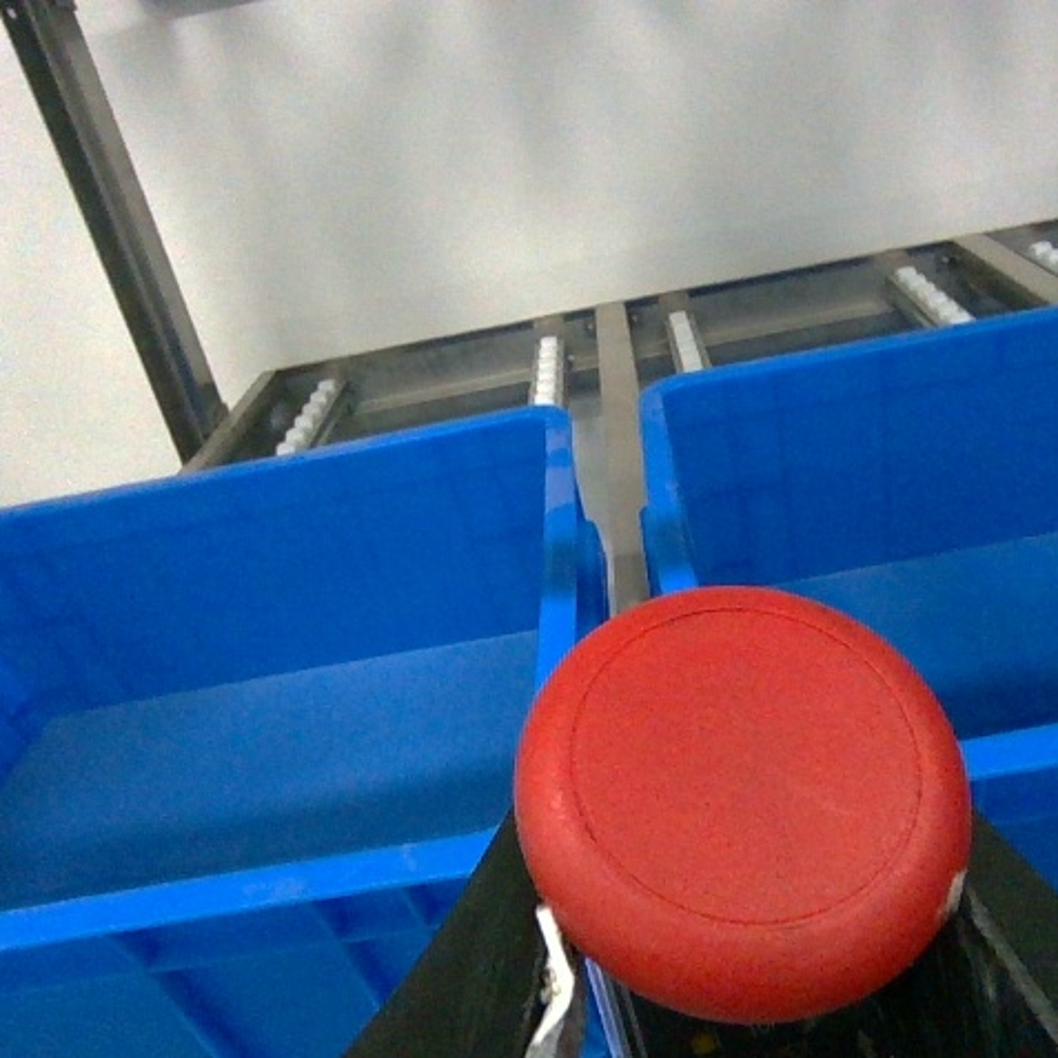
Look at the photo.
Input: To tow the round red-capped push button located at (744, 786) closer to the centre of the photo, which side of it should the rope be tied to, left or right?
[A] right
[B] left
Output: [B] left
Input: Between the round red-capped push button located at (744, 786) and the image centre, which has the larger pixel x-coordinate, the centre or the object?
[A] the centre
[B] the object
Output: [B] the object
